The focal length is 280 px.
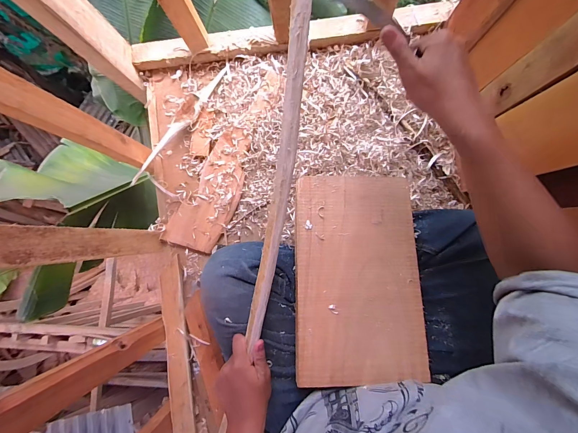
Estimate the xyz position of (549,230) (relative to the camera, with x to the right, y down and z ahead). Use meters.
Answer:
(0.257, 0.014, 0.279)

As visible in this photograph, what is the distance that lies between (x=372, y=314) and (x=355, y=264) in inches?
3.21

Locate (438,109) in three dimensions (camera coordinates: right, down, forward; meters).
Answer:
(0.161, -0.116, 0.306)

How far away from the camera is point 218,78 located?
680 mm

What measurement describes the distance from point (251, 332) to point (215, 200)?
0.332 m

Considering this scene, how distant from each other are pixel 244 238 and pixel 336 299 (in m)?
0.302

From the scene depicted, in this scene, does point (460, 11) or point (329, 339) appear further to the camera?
point (460, 11)

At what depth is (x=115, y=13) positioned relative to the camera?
1306 mm

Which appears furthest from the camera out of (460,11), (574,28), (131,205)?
(131,205)

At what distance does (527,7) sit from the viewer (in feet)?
1.325

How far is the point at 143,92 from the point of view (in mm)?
701

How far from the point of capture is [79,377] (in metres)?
0.434

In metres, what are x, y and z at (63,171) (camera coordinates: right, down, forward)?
(-0.808, -0.163, 1.013)

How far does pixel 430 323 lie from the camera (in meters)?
0.458

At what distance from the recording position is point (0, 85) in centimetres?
35.6

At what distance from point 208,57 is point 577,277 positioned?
74.7 cm

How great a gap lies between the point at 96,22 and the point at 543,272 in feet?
2.678

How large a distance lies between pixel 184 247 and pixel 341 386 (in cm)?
45.2

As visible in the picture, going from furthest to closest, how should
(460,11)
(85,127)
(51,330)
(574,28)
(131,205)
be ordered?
1. (51,330)
2. (131,205)
3. (460,11)
4. (85,127)
5. (574,28)

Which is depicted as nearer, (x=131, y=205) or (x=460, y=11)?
(x=460, y=11)

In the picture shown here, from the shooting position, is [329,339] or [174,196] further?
[174,196]

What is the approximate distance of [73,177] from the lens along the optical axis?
1.027m

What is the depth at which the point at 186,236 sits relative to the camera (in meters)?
0.664
